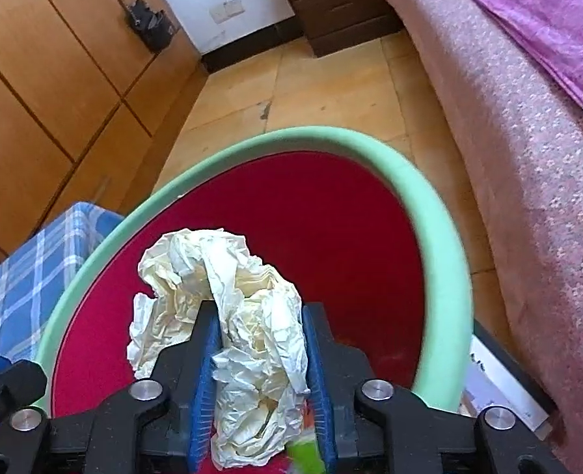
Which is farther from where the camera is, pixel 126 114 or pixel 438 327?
pixel 126 114

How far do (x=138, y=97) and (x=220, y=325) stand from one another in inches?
63.14

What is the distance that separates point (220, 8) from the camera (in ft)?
5.992

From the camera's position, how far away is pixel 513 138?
0.363m

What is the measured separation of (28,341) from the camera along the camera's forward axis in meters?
0.278

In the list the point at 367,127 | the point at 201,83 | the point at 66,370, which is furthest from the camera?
the point at 201,83

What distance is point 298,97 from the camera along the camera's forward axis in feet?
4.954

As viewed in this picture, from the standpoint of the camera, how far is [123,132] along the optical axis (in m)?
1.366

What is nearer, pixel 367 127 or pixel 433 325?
pixel 433 325

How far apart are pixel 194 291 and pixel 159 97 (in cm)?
171.6

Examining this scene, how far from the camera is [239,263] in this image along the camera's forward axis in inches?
4.71

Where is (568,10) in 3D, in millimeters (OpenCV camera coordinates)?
(312, -239, 312)

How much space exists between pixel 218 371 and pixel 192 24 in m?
2.203

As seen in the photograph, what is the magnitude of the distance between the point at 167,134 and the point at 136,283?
1.507 meters

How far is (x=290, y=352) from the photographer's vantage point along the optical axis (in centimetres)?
10.2

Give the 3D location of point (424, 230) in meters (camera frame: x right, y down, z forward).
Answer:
(0.048, -0.002, 0.141)

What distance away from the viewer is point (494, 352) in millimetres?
365

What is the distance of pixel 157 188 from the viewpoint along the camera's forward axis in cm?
148.5

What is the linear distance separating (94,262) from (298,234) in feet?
0.468

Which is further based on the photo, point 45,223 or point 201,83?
point 201,83

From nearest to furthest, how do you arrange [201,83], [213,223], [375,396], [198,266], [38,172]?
[375,396], [198,266], [213,223], [38,172], [201,83]

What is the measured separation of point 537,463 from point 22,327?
0.374 meters

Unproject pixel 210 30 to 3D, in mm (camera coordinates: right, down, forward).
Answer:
(-424, -1105, 1925)
